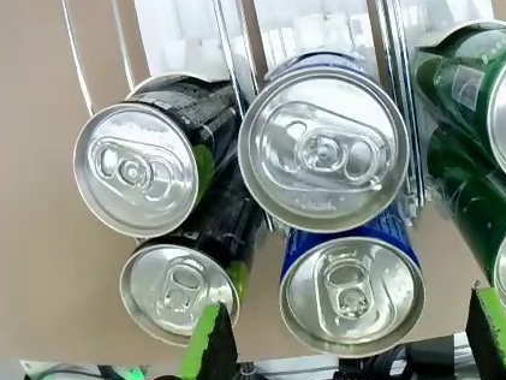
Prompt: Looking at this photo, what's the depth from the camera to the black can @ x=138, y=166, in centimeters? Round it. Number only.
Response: 15

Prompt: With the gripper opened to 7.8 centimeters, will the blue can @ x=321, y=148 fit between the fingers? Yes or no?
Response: Yes

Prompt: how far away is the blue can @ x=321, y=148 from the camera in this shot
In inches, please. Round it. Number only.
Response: 5

